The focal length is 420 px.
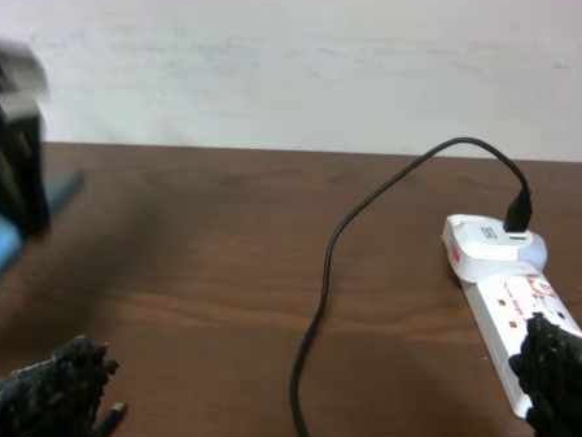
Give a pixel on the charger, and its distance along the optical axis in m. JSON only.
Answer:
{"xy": [322, 309], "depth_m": 0.342}

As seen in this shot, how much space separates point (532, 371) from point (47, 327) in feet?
1.121

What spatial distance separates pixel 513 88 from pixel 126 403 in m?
0.570

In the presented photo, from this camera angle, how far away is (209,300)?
0.354 metres

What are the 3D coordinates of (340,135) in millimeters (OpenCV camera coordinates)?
(71, -119, 604)

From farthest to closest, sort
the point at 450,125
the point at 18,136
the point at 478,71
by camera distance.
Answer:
1. the point at 450,125
2. the point at 478,71
3. the point at 18,136

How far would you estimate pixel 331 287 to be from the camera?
0.368m

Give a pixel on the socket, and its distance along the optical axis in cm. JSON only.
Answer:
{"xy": [510, 291], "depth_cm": 31.8}

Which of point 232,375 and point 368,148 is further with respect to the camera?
point 368,148

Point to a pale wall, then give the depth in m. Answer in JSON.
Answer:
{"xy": [340, 64], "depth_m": 0.551}

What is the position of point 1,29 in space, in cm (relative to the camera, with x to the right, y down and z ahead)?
(-39.2, -25.7, 57.1)

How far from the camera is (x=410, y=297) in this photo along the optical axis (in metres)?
0.357

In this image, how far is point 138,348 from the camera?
310 mm

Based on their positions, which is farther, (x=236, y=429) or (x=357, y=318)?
(x=357, y=318)

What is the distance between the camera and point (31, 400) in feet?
0.229

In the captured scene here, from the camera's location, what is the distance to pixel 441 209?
484 millimetres

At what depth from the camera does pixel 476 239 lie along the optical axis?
0.330 m

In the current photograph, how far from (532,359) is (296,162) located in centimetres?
51.1

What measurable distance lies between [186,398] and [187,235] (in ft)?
0.630

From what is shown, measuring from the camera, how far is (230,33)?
54.3cm
